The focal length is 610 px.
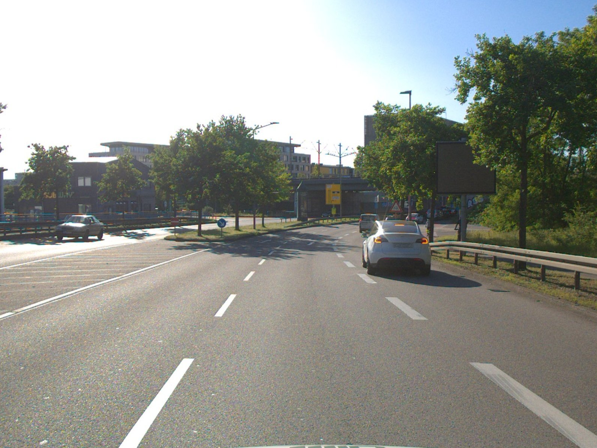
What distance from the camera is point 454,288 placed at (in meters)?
15.1

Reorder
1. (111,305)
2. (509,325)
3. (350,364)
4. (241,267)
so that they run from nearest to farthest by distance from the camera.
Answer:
(350,364)
(509,325)
(111,305)
(241,267)

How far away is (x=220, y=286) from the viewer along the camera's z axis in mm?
14421

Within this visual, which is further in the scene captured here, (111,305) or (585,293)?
(585,293)

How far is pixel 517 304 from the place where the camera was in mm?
12161

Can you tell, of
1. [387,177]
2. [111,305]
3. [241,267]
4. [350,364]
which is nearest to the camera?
[350,364]

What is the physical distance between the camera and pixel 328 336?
27.2 ft

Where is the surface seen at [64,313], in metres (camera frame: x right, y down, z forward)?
(-3.81, 1.38, 9.90)

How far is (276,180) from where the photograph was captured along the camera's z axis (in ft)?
178

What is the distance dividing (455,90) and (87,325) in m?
14.3

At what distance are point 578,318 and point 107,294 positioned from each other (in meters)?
9.02

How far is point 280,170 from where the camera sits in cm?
6402

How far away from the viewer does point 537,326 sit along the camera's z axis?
31.3ft

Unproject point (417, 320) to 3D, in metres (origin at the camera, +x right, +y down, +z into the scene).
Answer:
(1.95, 1.50, 9.90)

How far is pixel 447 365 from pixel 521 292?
26.4 ft

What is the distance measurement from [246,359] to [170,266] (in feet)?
45.0

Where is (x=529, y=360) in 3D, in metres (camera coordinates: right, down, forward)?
(2.69, 1.51, 7.02)

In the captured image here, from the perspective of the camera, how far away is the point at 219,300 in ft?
39.0

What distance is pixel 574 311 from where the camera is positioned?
36.6 feet

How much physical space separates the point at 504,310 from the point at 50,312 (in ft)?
26.2

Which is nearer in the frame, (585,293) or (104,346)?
(104,346)

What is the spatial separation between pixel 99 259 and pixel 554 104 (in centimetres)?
1590

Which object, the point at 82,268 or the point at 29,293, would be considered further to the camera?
the point at 82,268
